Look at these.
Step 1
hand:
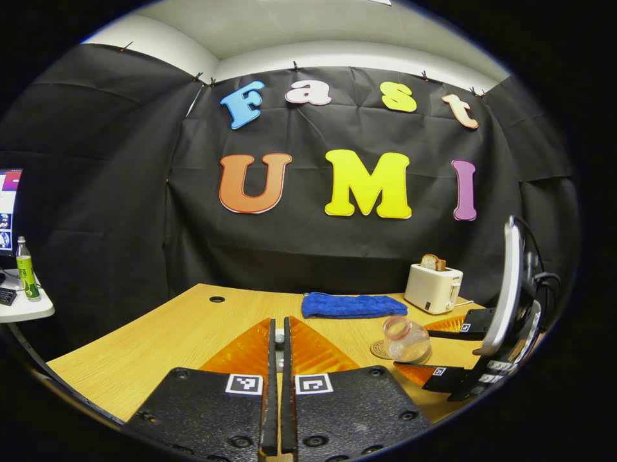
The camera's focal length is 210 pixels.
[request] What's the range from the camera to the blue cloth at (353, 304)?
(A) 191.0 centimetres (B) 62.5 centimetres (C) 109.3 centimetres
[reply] (B) 62.5 centimetres
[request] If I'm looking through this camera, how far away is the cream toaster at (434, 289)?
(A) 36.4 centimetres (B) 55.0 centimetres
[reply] (B) 55.0 centimetres
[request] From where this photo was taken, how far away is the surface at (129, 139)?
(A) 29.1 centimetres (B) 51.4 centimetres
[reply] (B) 51.4 centimetres
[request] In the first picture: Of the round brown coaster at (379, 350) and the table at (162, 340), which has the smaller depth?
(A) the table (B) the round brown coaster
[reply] (A) the table
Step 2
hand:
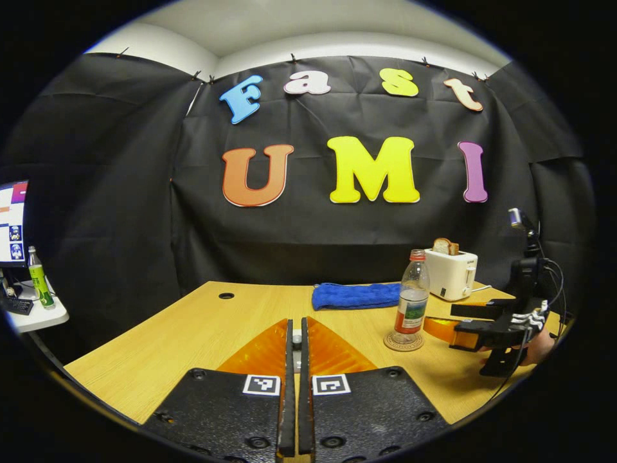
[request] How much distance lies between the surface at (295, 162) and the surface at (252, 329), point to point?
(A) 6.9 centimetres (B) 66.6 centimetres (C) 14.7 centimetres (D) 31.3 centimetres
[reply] (B) 66.6 centimetres
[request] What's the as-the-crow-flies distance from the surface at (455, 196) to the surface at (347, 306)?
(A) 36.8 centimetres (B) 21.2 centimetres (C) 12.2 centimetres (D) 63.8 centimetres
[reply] (D) 63.8 centimetres
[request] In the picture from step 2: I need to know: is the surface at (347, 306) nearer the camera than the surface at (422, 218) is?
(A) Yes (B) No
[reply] (A) Yes
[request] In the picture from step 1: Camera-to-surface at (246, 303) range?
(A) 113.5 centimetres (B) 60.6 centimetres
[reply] (B) 60.6 centimetres
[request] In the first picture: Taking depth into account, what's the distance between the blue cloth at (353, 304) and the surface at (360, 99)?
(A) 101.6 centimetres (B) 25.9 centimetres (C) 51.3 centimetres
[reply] (A) 101.6 centimetres
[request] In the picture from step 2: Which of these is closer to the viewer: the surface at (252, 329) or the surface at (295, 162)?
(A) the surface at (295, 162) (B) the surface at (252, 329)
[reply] (B) the surface at (252, 329)
